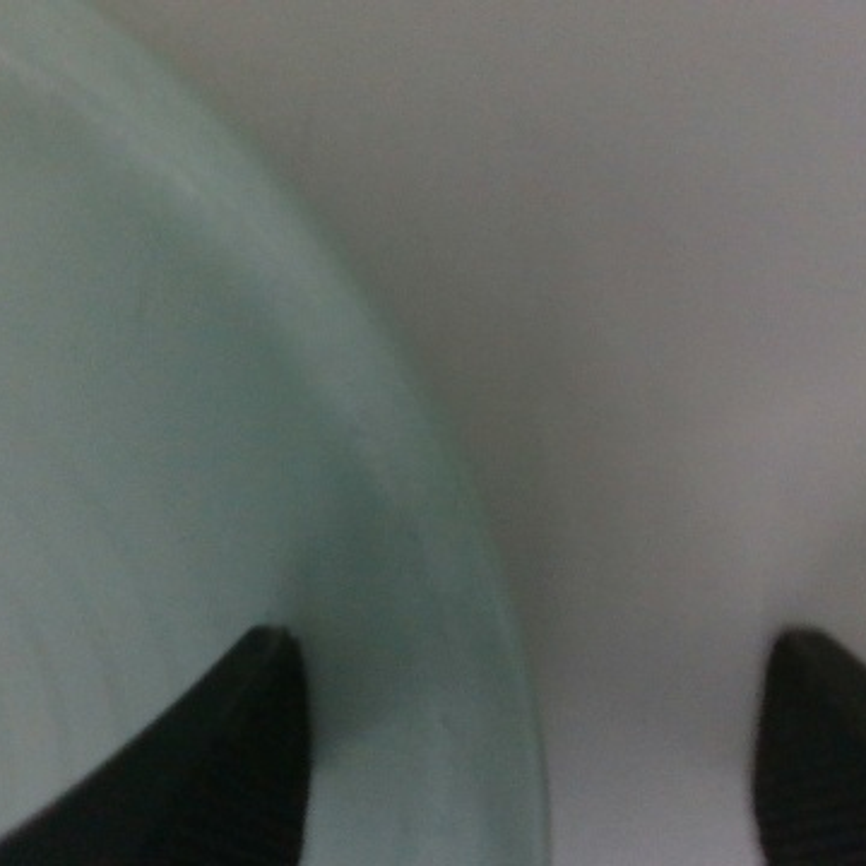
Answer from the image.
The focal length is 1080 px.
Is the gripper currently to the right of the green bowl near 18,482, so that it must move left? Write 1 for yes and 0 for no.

1

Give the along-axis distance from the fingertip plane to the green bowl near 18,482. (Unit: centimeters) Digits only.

0.6

